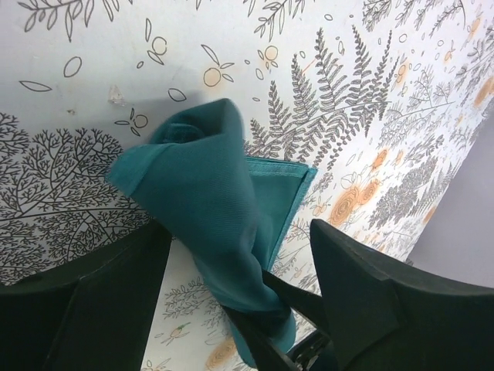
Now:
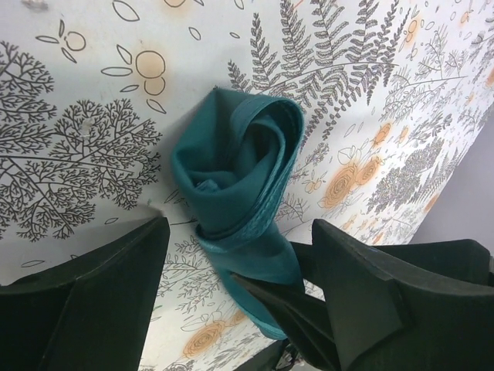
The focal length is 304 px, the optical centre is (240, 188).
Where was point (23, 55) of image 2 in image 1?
[105, 136]
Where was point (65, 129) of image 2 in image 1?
hidden
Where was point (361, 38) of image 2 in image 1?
[358, 85]
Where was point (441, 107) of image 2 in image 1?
[432, 130]
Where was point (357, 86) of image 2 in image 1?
[356, 123]
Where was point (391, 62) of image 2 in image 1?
[385, 100]
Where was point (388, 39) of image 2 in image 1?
[381, 83]
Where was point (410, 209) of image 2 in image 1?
[409, 221]
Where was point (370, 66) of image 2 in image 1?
[366, 106]
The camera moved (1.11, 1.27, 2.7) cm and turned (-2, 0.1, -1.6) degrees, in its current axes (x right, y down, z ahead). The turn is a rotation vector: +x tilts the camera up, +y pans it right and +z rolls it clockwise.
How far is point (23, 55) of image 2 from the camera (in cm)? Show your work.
Match in image 1: (105, 136)
Lens distortion: small
With the camera's turn undone = (105, 136) rotated by (2, -0.1, 1.6) degrees = (105, 121)
Parallax in x = 105 - 23 = 82 px
Pixels from centre = 105 - 240 = -135 px
Depth = (focal length × move right - pixels from centre × move ahead) / parallax = (304 × 1.11 - (-135) × 2.7) / 82 = (337.44 - (-364.5)) / 82 = 701.94 / 82 = 8.6 cm
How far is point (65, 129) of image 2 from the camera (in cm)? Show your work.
Match in image 1: hidden, so can't triangulate
Depth ≈ 10.1 cm
